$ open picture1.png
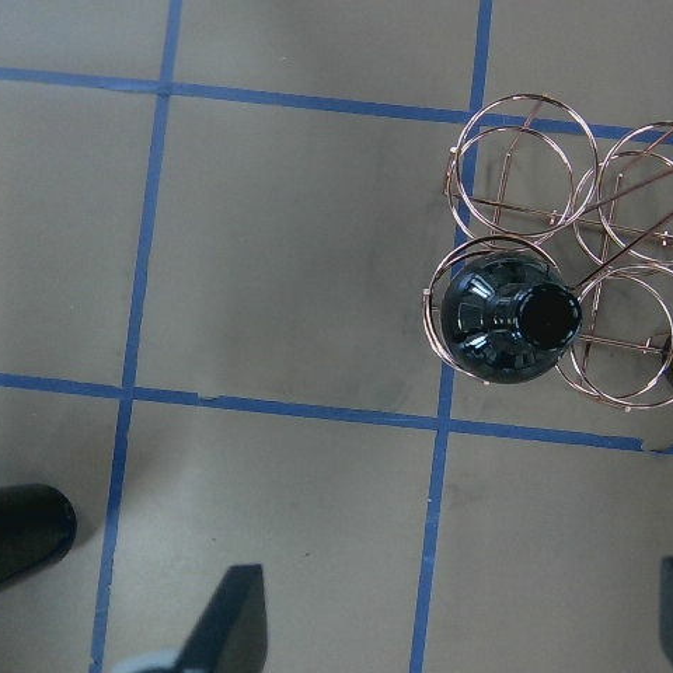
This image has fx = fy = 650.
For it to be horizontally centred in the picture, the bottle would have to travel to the left.
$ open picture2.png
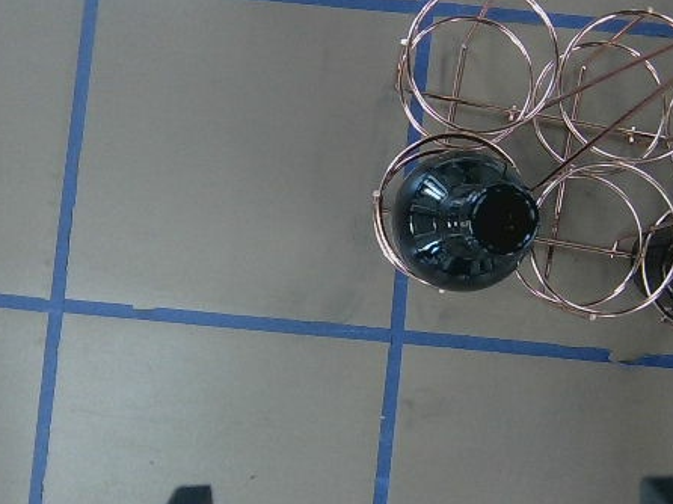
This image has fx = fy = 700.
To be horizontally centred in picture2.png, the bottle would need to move left.
